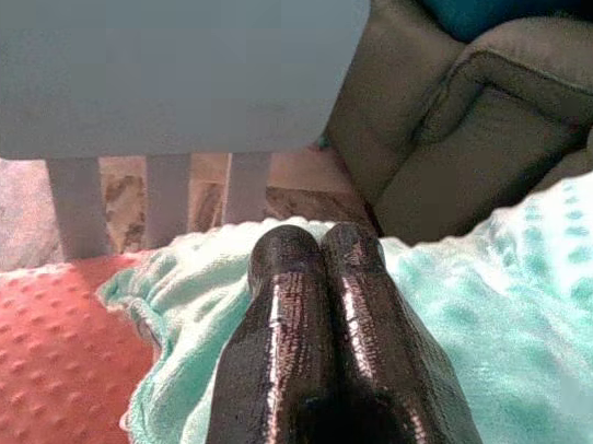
How far does the camera sit from point x=426, y=370?
Options: 2.8 cm | 1.3 cm | 6.2 cm | 0.6 cm
-> 6.2 cm
How far does the camera sit from point x=328, y=28?
Options: 20.3 cm | 9.4 cm | 43.6 cm
-> 43.6 cm
How far does the camera sit from point x=489, y=102?
Options: 72.5 cm | 12.9 cm | 23.0 cm | 40.8 cm
-> 72.5 cm
How far does the camera sit from point x=544, y=199?
Options: 23.9 cm | 47.2 cm
-> 23.9 cm
How far does the camera sit from point x=129, y=105?
Options: 6.6 cm | 41.1 cm | 12.2 cm | 22.4 cm
-> 41.1 cm
